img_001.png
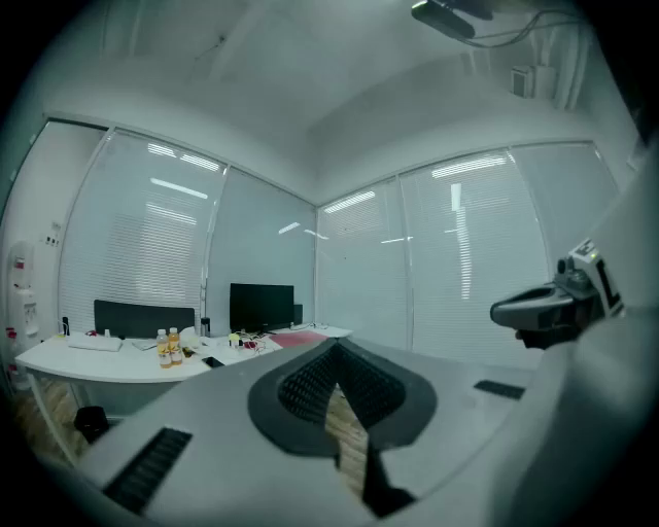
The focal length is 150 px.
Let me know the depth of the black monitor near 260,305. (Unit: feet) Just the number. 4.3
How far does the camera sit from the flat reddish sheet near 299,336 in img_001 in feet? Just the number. 4.5
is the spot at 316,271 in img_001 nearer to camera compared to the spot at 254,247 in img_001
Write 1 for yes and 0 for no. 0
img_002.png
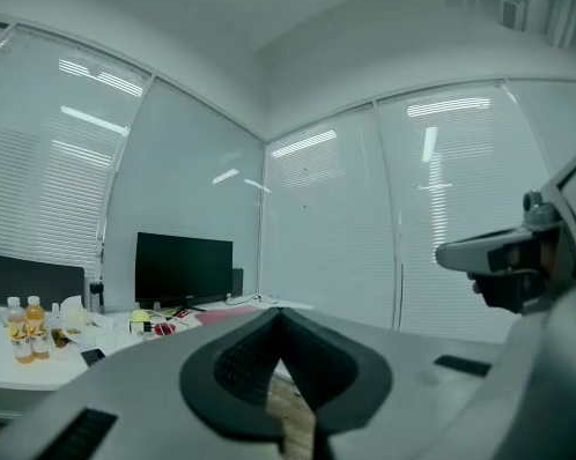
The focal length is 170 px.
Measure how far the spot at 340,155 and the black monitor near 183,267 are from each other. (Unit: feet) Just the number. 4.6
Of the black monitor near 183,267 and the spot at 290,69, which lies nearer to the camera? black monitor near 183,267
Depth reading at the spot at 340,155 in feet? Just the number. 4.4
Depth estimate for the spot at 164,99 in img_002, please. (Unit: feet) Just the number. 3.0
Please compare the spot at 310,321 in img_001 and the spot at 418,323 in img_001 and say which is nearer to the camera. spot at 418,323 in img_001
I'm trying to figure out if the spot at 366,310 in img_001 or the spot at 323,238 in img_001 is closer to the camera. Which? spot at 366,310 in img_001
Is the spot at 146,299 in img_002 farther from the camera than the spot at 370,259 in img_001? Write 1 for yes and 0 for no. 0
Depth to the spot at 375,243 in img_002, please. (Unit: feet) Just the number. 3.7
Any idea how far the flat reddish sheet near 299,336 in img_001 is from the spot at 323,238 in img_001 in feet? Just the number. 4.1
